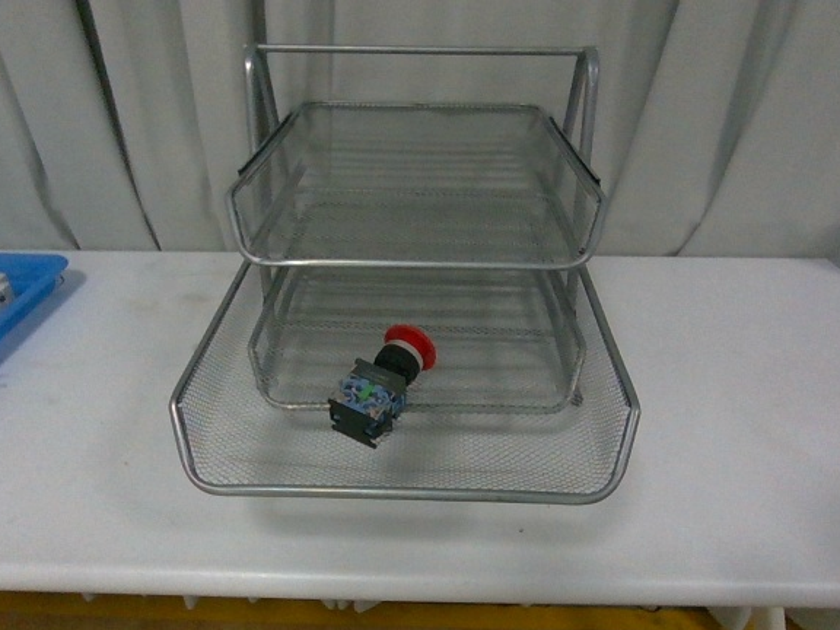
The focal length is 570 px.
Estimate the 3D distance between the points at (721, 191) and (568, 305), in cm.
30.9
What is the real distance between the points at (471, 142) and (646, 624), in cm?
104.6
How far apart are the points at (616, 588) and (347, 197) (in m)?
0.370
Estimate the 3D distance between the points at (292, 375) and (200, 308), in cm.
18.4
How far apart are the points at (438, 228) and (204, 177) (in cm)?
35.5
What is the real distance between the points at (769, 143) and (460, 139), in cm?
31.3
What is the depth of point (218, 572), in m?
0.373
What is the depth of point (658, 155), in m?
0.617
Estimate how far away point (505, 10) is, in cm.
55.3
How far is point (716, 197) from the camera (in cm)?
68.5
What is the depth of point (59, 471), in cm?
49.4
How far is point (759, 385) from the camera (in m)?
0.598
